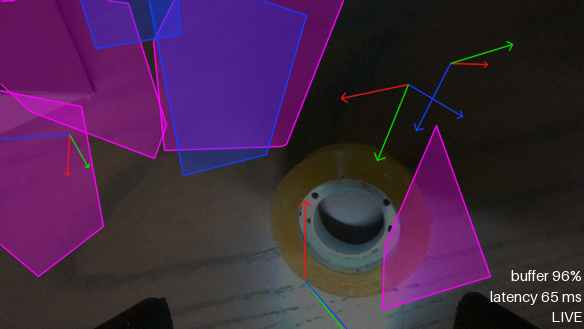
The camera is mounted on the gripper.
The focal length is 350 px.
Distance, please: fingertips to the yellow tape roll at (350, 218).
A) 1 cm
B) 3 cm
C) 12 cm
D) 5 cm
D)
